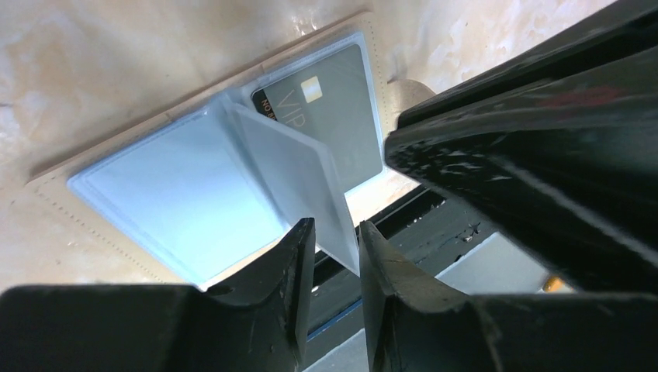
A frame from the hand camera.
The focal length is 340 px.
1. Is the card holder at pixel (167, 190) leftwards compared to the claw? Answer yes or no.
yes
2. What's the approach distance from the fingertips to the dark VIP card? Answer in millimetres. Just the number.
57
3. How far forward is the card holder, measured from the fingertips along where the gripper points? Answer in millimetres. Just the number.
17
